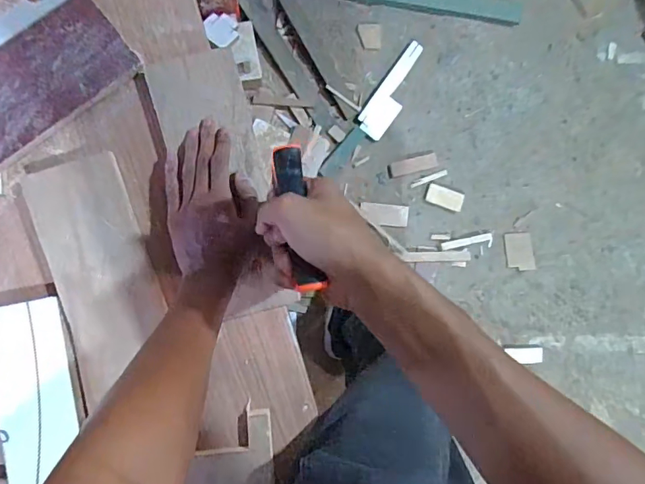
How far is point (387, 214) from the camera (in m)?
1.282
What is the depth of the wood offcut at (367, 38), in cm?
126.6
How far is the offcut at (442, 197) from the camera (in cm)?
127.8
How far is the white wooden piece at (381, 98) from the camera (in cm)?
126.2
